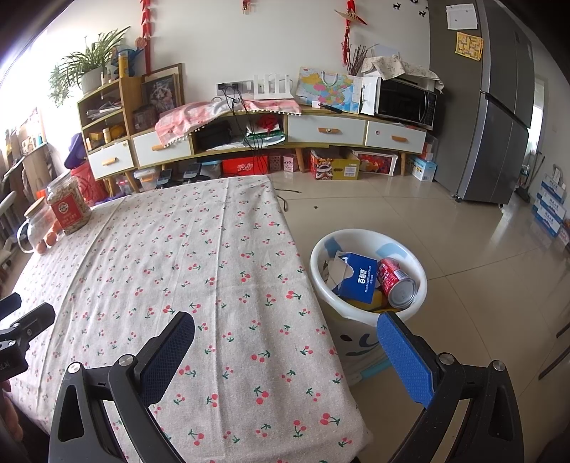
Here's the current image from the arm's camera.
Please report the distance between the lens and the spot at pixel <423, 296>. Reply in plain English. Somewhere near 26.6 centimeters.
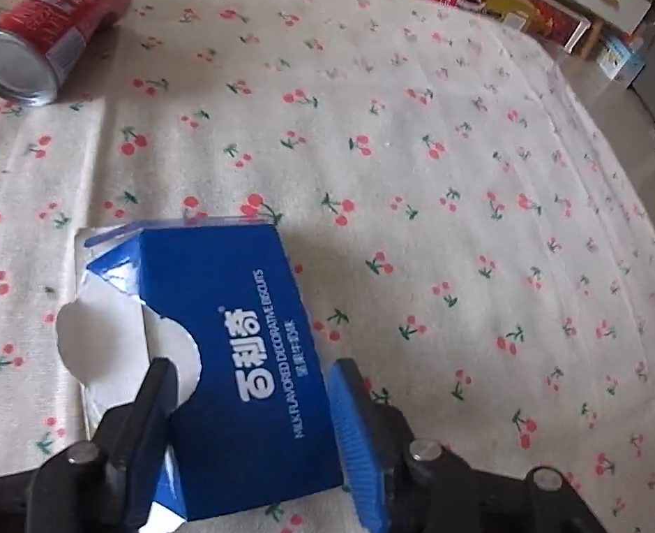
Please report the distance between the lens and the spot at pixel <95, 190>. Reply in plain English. Somewhere near 15.4 centimeters.
